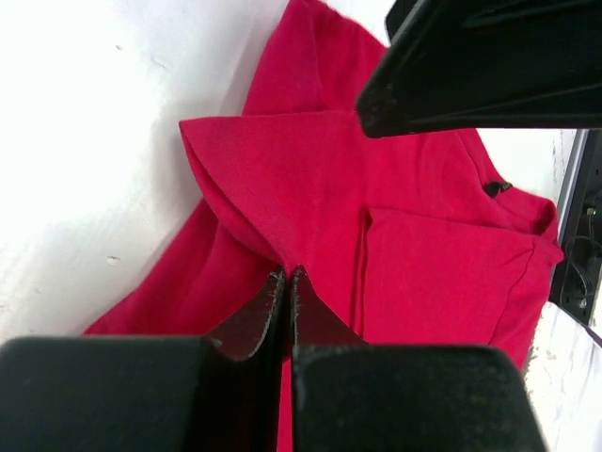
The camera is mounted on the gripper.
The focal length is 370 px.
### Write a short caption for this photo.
Gripper pinching red fabric

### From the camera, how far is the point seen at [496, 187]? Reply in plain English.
I'd say 0.287 m.

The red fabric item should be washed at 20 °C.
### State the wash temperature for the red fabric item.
20 °C

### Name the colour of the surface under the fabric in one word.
White

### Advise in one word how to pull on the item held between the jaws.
Gently

